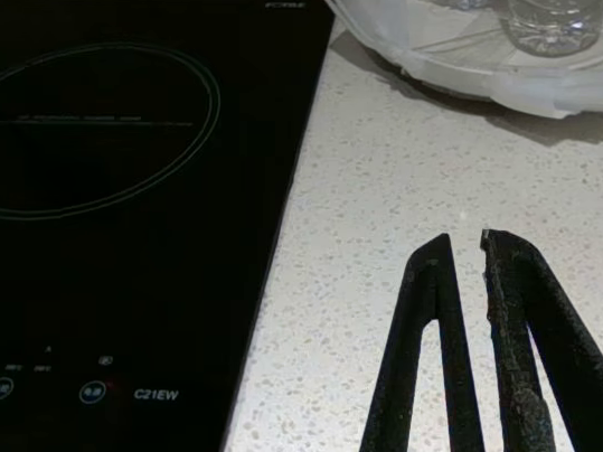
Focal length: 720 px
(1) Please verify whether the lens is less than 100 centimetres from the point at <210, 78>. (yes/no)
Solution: Yes.
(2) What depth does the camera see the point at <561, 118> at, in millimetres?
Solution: Approx. 422 millimetres.
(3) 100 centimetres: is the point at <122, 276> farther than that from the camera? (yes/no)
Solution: No.
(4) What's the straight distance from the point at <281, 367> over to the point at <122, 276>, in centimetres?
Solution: Approx. 10.9 centimetres.
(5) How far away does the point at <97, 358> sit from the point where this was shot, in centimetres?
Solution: Approx. 37.6 centimetres.
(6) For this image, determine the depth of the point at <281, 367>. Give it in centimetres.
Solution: Approx. 36.2 centimetres.
